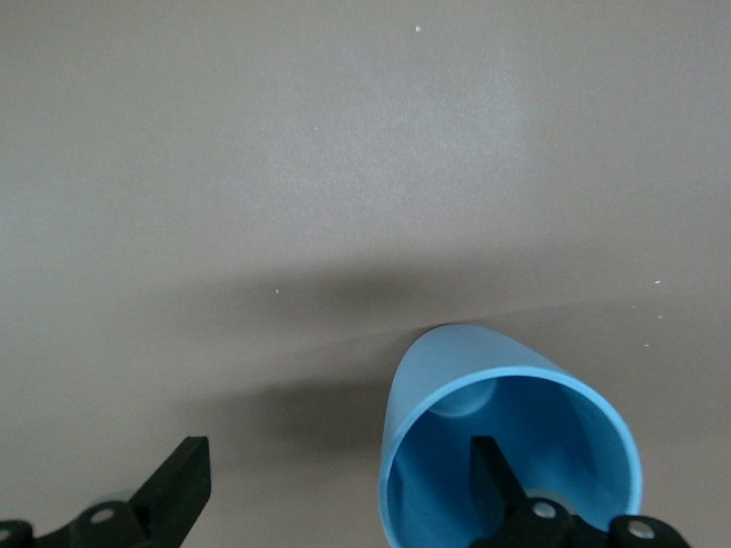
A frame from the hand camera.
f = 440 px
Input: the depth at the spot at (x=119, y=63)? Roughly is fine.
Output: 21 centimetres
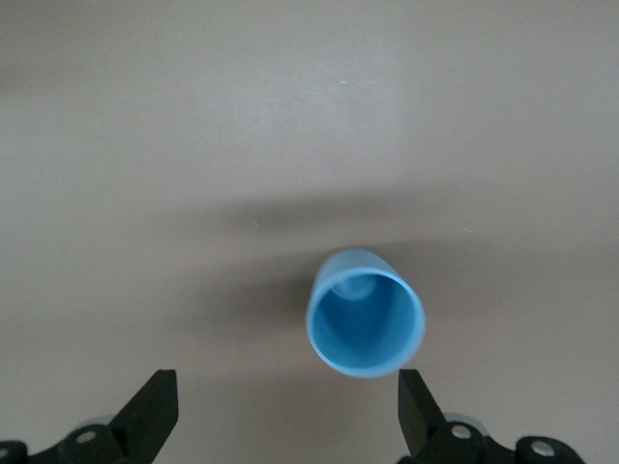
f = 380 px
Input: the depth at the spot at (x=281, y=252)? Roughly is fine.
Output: 35 centimetres
